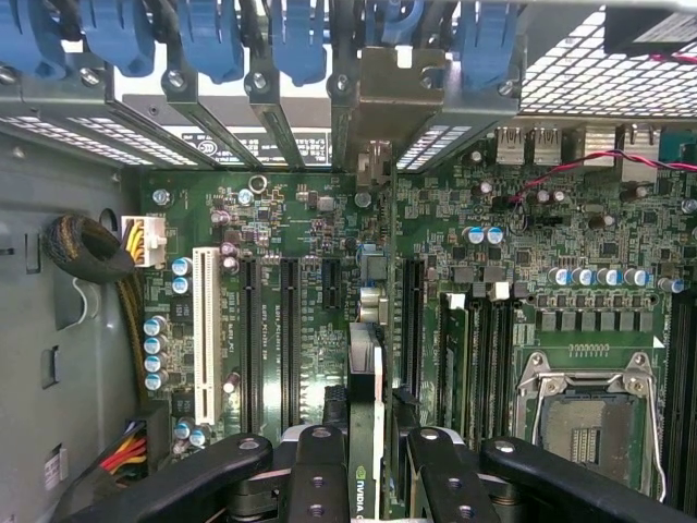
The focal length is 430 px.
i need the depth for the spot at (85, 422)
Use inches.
7.0 inches

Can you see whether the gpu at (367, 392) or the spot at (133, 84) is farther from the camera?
the gpu at (367, 392)

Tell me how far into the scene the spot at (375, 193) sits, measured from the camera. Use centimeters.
21.5 centimeters

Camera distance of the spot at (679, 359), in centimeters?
22.6 centimeters

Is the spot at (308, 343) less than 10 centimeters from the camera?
no

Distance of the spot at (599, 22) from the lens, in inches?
3.9 inches

